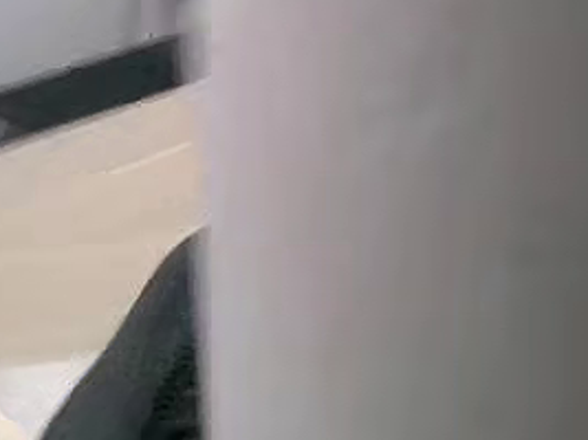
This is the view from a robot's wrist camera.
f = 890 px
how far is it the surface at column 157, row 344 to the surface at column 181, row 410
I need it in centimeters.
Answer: 0.7 cm
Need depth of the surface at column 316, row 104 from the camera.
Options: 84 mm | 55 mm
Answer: 55 mm
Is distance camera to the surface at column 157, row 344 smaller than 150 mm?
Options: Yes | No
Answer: Yes
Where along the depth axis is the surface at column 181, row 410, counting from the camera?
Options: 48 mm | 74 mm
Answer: 74 mm
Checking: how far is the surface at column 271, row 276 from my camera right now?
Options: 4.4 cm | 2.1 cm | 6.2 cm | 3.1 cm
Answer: 6.2 cm
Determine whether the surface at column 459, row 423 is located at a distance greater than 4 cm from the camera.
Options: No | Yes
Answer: Yes
